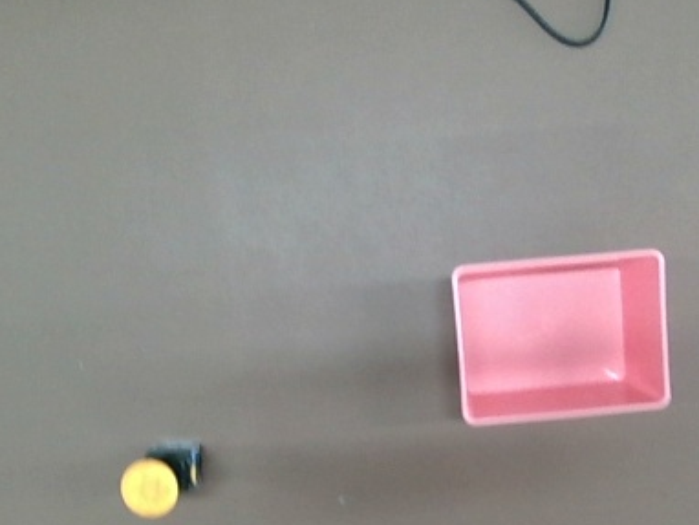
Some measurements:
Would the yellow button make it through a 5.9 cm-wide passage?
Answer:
Yes
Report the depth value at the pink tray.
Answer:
Roughly 55.0 cm from the viewpoint.
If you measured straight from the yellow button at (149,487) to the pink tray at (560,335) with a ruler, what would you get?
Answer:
That's roughly 32.2 cm.
